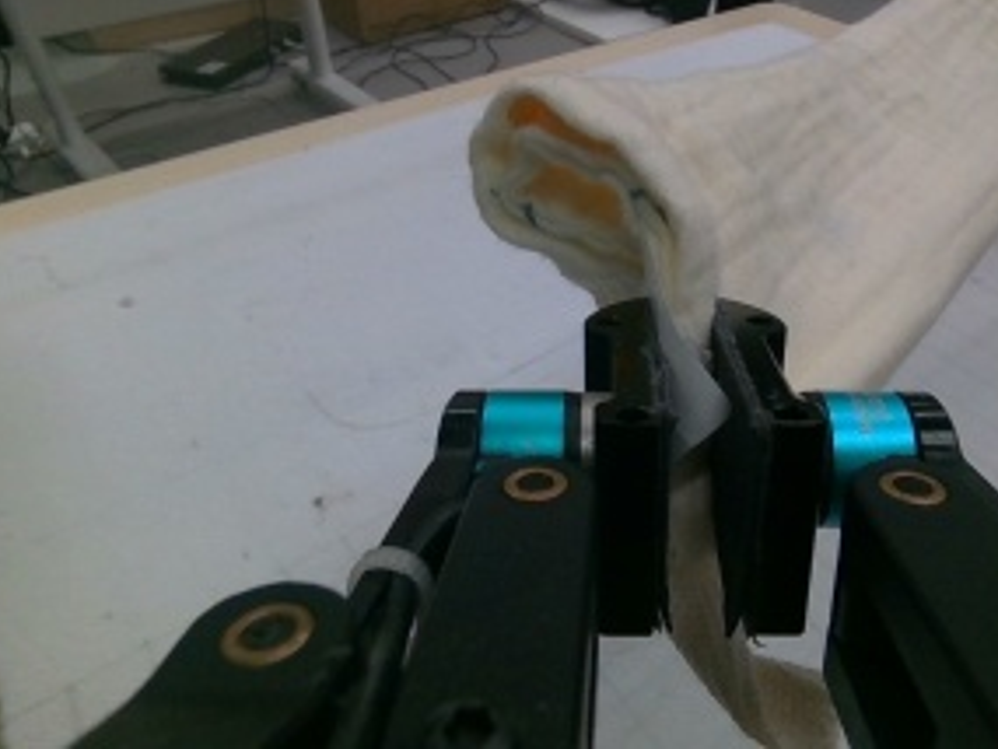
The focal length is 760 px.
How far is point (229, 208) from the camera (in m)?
0.40
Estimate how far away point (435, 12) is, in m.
2.38
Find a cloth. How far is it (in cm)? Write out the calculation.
Location: (807, 183)
Opposite edges: (473, 171), (912, 346)
Size in the image = √((912 − 473)² + (346 − 171)²) = 473 px
Actual size ≈ 10.1 cm
Depth = focal length × actual size / size in the image = 760 × 10.1 / 473 = 16.2 cm
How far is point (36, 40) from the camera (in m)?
1.50
